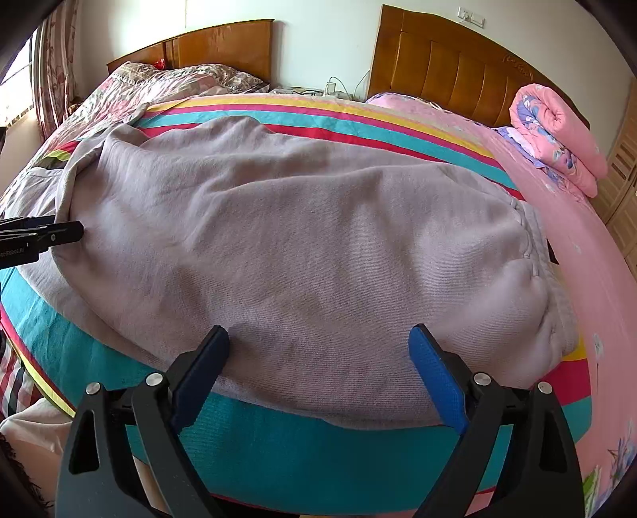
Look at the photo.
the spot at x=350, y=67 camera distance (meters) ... 1.10
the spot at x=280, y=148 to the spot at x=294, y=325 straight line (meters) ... 0.19
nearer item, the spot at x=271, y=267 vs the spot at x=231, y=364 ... spot at x=231, y=364
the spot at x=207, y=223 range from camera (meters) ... 0.15
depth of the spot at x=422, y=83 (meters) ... 0.97
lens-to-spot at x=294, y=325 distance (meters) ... 0.12
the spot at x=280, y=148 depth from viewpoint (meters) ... 0.23
